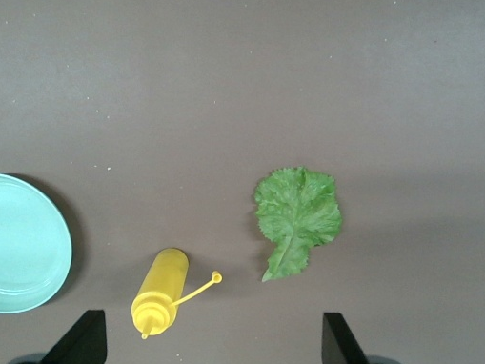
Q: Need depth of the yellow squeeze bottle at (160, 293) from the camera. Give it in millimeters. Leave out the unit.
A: 390
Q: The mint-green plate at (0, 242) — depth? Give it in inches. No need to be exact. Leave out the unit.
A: 20
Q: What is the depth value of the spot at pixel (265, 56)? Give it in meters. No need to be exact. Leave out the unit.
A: 0.47
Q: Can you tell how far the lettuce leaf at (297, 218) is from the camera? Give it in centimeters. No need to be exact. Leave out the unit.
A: 50
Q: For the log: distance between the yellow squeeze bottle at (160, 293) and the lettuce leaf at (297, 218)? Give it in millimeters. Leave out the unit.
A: 206
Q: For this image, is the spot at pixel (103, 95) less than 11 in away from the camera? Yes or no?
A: no
